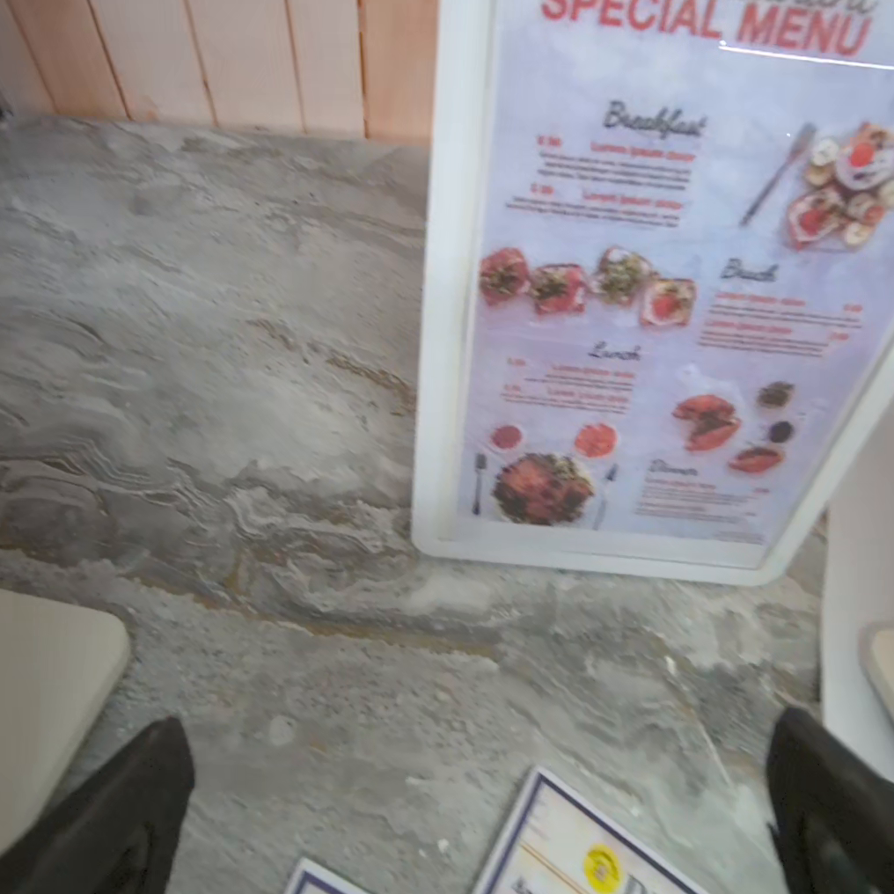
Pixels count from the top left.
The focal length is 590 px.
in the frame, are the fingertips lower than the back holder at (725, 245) yes
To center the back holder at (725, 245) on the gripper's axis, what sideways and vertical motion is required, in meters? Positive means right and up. (0.074, 0.047)
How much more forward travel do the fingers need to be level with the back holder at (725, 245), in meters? 0.115
